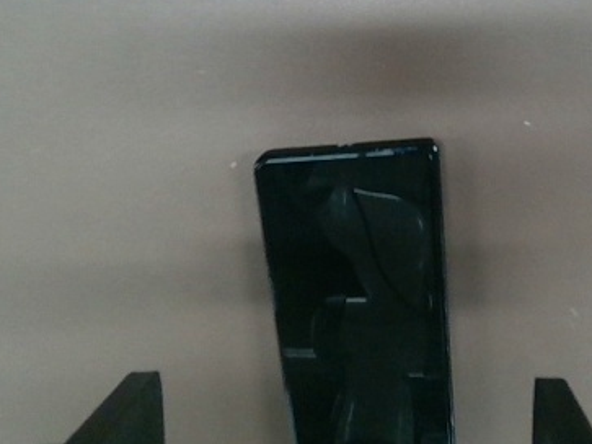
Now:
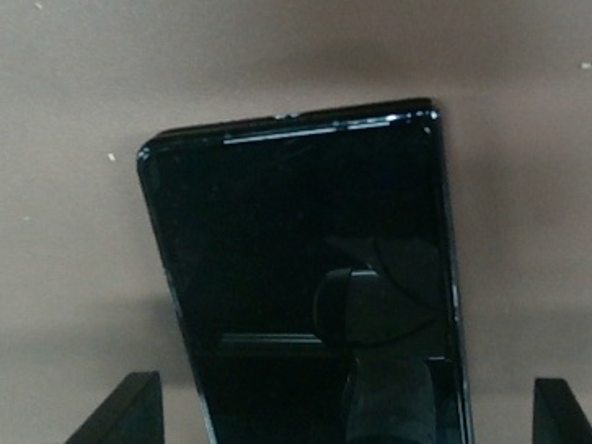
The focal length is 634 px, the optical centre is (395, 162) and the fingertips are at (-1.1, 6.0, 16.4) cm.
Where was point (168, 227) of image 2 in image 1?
[268, 214]
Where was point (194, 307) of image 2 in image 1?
[279, 264]
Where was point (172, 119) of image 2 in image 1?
[254, 131]
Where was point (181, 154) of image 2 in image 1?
[281, 165]
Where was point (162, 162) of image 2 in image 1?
[268, 170]
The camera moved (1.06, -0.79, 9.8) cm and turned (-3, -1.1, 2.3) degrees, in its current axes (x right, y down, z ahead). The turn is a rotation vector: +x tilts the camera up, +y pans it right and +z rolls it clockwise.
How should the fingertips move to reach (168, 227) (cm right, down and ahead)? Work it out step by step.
In image 1: (268, 214)
Lens distortion: small
With the camera's turn undone = (268, 214) rotated by (3, 1.1, -2.3) degrees = (282, 185)
Shift in x = 282 - 168 = 114 px
Pixels from centre = 282 - 395 = -113 px
Depth = (focal length × move right - pixels from centre × move ahead) / shift = (634 × 1.06 - (-113) × 9.8) / 114 = (672.04 - (-1107.4)) / 114 = 1779.44 / 114 = 15.6 cm
Right of the camera = (x - centre x) × depth / focal length = (168 - 395) × 15.6 / 634 = -5.6 cm
Down from the camera = (y - centre y) × depth / focal length = (227 - 162) × 15.6 / 634 = 1.6 cm
Offset = (right, down, depth) - fingertips = (-5.6, 1.6, 15.6) - (-1.1, 6.0, 16.4) = (-4.5, -4.4, -0.8) cm
Between the fingers? no
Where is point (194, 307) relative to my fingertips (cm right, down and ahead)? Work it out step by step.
In image 1: (279, 264)
Lens distortion: small
With the camera's turn undone = (279, 264) rotated by (3, 1.1, -2.3) degrees = (296, 234)
Shift in x = 296 - 194 = 102 px
Pixels from centre = 296 - 395 = -99 px
Depth = (focal length × move right - pixels from centre × move ahead) / shift = (634 × 1.06 - (-99) × 9.8) / 102 = (672.04 - (-970.2)) / 102 = 1642.24 / 102 = 16.1 cm
Right of the camera = (x - centre x) × depth / focal length = (194 - 395) × 16.1 / 634 = -5.1 cm
Down from the camera = (y - centre y) × depth / focal length = (307 - 162) × 16.1 / 634 = 3.7 cm
Offset = (right, down, depth) - fingertips = (-5.1, 3.7, 16.1) - (-1.1, 6.0, 16.4) = (-4.0, -2.3, -0.3) cm
Between the fingers? no
